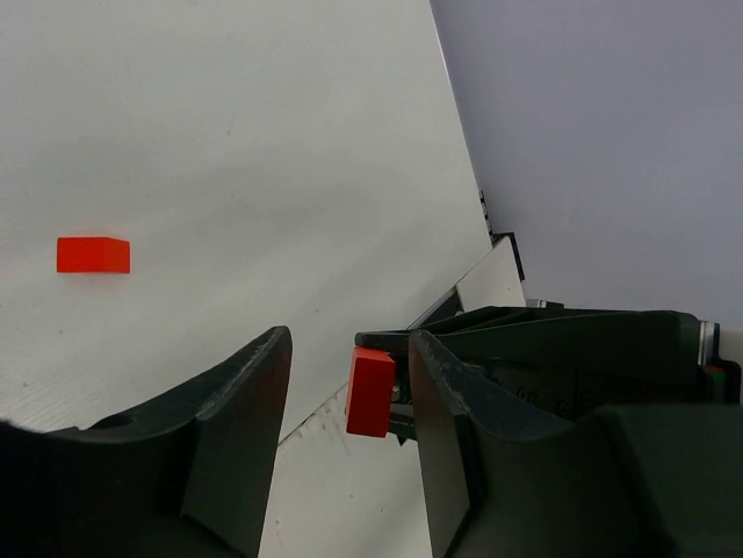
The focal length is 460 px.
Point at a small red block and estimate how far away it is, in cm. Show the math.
Location: (81, 255)
Edge pixels: (93, 237), (93, 272)
Size in pixels = 272 - 237 = 35 px
Real size ≈ 2.4 cm
Depth = focal length * real size / size in pixels = 460 * 2.4 / 35 = 31.5 cm
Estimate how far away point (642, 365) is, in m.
0.140
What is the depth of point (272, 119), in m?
0.443
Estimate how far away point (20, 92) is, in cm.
30.0
